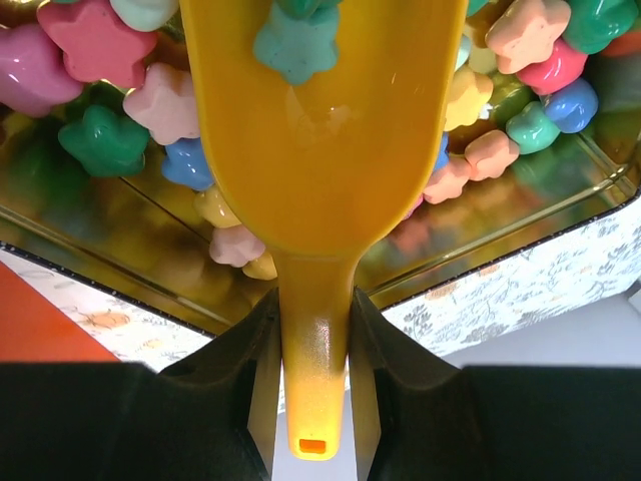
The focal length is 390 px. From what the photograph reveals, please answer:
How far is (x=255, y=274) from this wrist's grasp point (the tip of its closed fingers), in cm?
5.3

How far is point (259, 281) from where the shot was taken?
20.0 centimetres

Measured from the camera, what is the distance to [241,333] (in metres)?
0.10

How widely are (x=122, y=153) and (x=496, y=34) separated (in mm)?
122

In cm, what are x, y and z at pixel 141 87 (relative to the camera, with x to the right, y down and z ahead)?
(-4.9, -4.3, 10.6)

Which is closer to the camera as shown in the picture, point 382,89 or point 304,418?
point 382,89

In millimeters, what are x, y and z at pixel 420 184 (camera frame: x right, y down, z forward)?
(24, -14, 95)

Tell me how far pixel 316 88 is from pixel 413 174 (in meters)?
0.03

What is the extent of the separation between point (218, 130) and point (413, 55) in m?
0.05

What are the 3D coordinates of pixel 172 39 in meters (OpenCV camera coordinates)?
(-0.039, -0.055, 0.104)

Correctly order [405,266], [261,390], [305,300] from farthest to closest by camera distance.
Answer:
[405,266], [305,300], [261,390]

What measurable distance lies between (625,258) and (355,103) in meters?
0.40

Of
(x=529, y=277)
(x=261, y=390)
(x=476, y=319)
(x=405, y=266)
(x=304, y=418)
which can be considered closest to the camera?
(x=261, y=390)

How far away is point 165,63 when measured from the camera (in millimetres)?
107

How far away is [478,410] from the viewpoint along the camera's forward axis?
0.03 m

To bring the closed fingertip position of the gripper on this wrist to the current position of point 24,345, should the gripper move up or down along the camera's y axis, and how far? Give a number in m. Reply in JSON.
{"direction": "down", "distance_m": 0.024}

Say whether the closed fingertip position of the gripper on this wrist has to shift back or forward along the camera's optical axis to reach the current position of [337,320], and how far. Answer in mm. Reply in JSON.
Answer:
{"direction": "back", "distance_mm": 35}

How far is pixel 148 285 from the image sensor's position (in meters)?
0.14

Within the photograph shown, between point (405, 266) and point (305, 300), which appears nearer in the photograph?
point (305, 300)

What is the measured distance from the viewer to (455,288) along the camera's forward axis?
12.52 inches

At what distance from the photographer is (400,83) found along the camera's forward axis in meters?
0.09

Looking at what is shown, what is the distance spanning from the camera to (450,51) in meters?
0.08

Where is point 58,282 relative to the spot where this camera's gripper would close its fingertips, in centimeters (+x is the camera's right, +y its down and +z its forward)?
(-12.3, -0.2, 3.5)

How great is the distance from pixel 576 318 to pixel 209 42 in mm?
574

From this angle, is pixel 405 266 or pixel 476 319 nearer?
pixel 405 266

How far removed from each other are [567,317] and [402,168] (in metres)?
0.53

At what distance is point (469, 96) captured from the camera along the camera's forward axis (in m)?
0.14
